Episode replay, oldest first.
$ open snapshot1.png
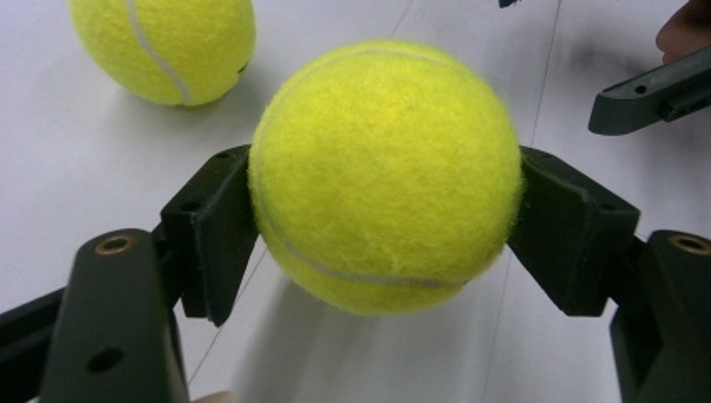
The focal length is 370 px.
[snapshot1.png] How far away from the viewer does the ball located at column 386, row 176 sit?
Judging by eye, the ball located at column 386, row 176 is 0.067 m from the camera.
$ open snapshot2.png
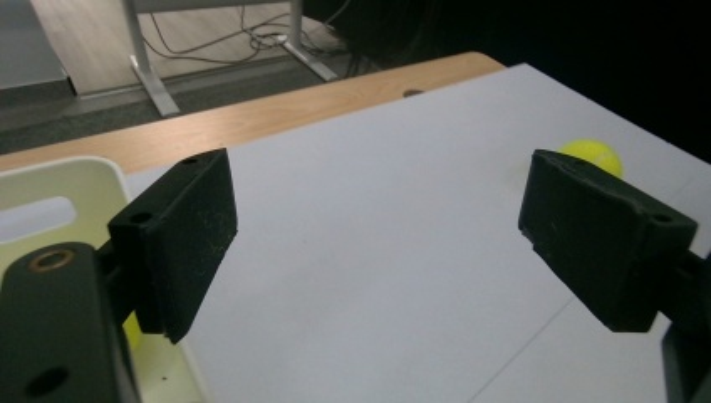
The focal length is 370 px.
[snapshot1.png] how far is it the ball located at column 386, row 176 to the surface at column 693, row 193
A string stretched from the ball located at column 386, row 176 to the surface at column 693, row 193 would measure 0.206 m.
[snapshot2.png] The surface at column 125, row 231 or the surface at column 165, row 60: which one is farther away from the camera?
Seen from the camera, of the surface at column 125, row 231 and the surface at column 165, row 60 the further one is the surface at column 165, row 60.
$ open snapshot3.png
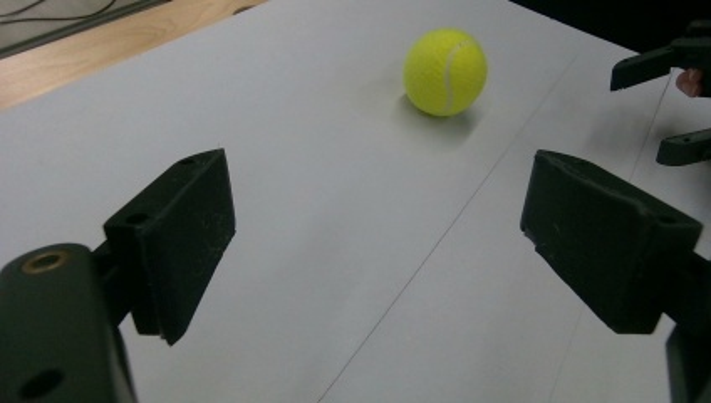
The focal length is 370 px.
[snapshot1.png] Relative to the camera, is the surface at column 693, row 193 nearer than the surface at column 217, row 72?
no
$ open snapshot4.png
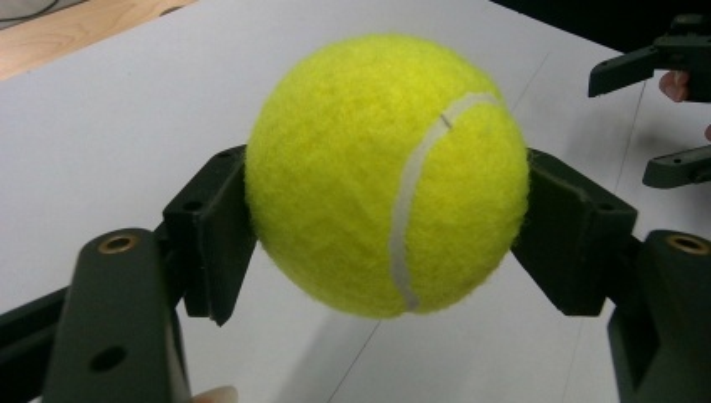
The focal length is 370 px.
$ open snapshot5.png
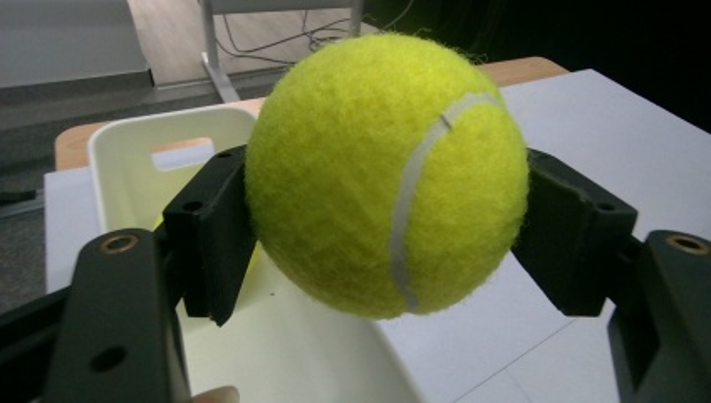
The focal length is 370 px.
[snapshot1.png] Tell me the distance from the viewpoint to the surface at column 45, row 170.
The distance between the lens and the surface at column 45, row 170 is 0.142 m.
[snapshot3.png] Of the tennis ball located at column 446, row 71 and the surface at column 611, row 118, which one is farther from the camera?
Ranking the surface at column 611, row 118 and the tennis ball located at column 446, row 71 by depth, the farther comes out as the surface at column 611, row 118.
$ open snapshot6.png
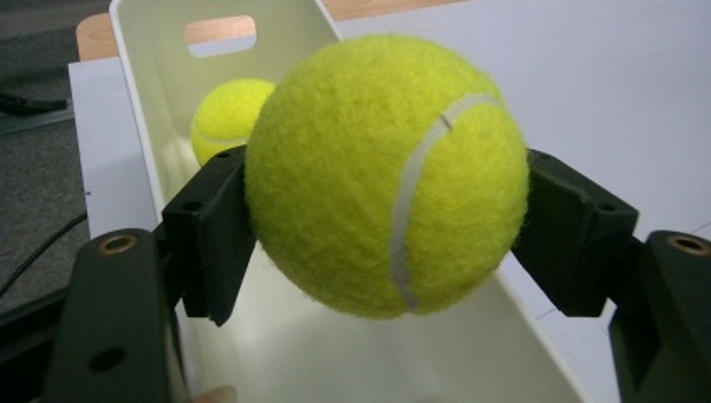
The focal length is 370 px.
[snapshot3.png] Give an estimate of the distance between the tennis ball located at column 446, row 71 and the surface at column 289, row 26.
Straight-line distance, the tennis ball located at column 446, row 71 to the surface at column 289, row 26: 0.193 m.
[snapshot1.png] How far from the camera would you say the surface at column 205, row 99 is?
The surface at column 205, row 99 sits 0.153 m from the camera.
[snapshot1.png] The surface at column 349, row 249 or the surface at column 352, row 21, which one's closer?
When the surface at column 352, row 21 and the surface at column 349, row 249 are compared by distance to the camera, the closer is the surface at column 349, row 249.
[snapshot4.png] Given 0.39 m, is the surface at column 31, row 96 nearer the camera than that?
yes
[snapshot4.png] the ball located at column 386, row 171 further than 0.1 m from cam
no
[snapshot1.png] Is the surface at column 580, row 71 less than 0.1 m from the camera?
no
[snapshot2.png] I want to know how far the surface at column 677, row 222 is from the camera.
The camera's distance to the surface at column 677, row 222 comes out to 0.065 m.
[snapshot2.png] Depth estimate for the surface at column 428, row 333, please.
The depth of the surface at column 428, row 333 is 0.256 m.
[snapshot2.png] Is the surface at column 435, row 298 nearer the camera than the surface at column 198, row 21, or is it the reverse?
Of the surface at column 435, row 298 and the surface at column 198, row 21, the lower depth value goes to the surface at column 435, row 298.
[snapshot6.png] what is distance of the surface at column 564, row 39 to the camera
The z-distance from the camera to the surface at column 564, row 39 is 0.377 m.
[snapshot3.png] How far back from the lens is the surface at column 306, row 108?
The photo places the surface at column 306, row 108 at a depth of 0.298 m.
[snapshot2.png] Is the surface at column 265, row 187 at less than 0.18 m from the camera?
no
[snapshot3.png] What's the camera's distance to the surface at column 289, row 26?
The photo places the surface at column 289, row 26 at a depth of 0.373 m.
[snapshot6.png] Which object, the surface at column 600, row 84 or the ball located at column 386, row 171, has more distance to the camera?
When the surface at column 600, row 84 and the ball located at column 386, row 171 are compared by camera distance, the farther is the surface at column 600, row 84.
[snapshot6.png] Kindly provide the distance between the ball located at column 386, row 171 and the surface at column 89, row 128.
Going straight from the ball located at column 386, row 171 to the surface at column 89, row 128 covers 0.266 m.
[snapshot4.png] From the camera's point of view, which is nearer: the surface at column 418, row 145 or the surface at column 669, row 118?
From the camera's viewpoint, the closer of the surface at column 418, row 145 and the surface at column 669, row 118 is the surface at column 418, row 145.
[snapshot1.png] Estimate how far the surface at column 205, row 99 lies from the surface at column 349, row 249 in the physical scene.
The actual distance between the surface at column 349, row 249 and the surface at column 205, row 99 is close to 0.115 m.
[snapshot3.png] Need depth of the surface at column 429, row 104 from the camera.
The photo places the surface at column 429, row 104 at a depth of 0.287 m.
